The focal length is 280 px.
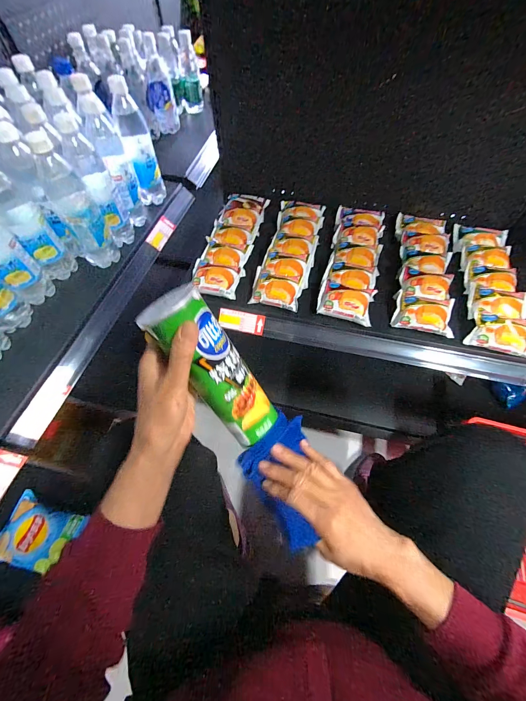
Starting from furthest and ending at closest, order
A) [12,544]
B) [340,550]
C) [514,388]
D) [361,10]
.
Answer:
[514,388] > [12,544] > [361,10] > [340,550]

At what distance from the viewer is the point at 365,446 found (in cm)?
83.2

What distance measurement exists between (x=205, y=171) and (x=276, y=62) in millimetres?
337

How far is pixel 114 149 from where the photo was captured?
1.780ft

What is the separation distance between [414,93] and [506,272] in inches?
15.46

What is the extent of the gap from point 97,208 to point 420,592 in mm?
747

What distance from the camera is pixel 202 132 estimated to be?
0.933 metres

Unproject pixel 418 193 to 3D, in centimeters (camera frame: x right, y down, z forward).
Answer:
(35.6, -36.0, 63.8)

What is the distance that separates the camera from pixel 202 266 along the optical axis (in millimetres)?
588

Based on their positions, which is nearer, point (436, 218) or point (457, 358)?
point (457, 358)

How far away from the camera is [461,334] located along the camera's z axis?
1.734 feet

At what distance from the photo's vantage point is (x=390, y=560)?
0.311m

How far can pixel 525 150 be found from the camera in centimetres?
54.8

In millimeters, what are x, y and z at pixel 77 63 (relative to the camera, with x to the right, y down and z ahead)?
(-469, -724, 705)

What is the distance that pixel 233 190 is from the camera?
0.693 m

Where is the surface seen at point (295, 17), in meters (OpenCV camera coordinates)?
(0.059, -0.603, 0.504)

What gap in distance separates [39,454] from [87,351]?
34.4cm

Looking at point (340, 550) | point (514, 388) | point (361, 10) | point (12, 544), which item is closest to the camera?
point (340, 550)

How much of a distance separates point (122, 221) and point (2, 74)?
1.022 ft

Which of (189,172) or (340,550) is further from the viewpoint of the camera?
(189,172)

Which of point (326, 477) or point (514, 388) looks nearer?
point (326, 477)

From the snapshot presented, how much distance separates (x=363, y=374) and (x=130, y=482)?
66.8 centimetres

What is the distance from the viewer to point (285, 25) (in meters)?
0.513
